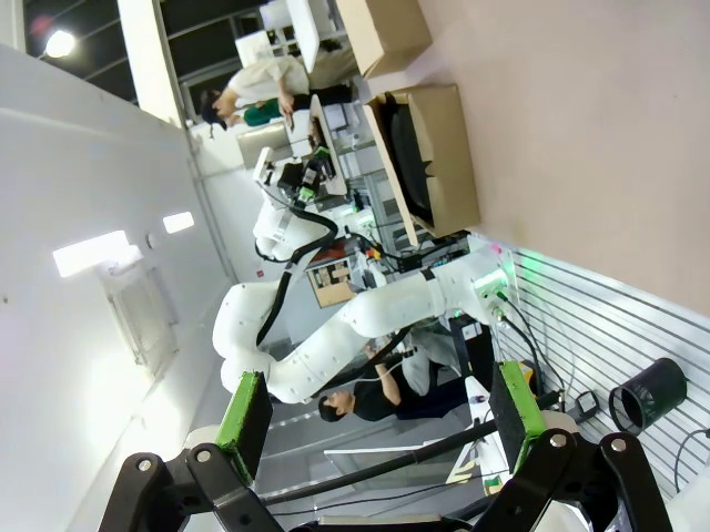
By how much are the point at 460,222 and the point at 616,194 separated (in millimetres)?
341

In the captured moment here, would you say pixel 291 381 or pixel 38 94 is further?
pixel 38 94

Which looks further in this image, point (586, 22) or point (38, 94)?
point (38, 94)

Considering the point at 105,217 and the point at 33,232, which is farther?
the point at 105,217

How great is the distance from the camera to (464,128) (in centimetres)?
59.3

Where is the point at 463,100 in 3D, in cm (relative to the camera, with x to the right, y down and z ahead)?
(16.4, -26.4, 56.5)

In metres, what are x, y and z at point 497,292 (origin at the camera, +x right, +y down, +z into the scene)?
(0.337, 0.044, 0.922)

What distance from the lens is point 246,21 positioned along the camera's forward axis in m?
4.325

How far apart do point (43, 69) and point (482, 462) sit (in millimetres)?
3305

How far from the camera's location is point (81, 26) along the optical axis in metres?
3.695

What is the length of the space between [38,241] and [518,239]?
241.0 centimetres

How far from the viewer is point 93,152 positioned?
256.5 cm

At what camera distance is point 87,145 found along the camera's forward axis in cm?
248.1

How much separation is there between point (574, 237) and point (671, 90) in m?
0.227

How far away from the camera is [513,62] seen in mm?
406

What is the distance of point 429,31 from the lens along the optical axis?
568mm

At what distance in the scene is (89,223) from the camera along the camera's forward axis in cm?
240.1

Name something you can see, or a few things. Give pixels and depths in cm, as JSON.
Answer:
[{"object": "box", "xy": [435, 155], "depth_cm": 60.1}]
